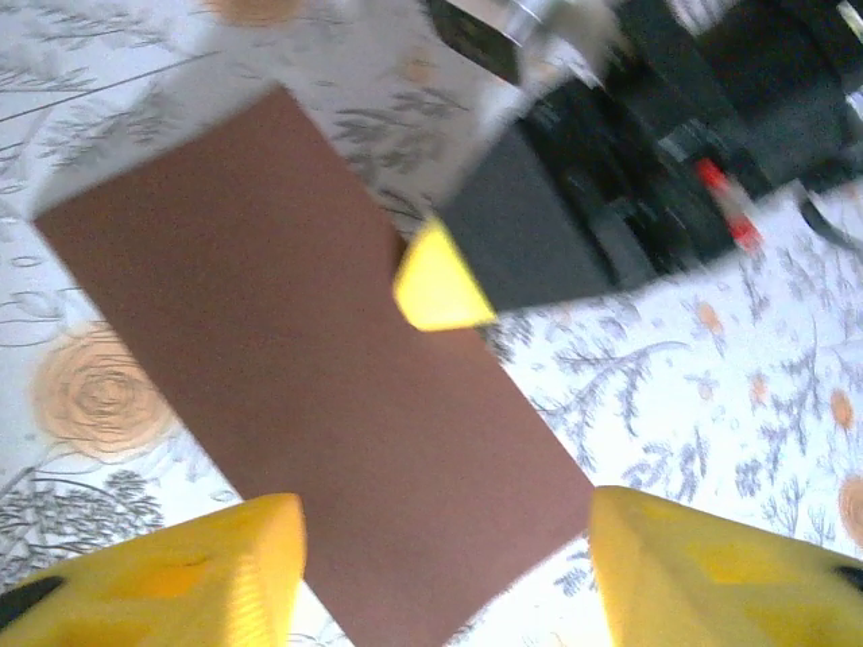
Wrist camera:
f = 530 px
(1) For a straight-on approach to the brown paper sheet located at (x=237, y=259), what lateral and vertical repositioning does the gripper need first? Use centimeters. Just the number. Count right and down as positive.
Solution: [-7.2, -1.2]
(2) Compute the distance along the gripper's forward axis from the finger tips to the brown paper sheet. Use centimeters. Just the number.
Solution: 10.6
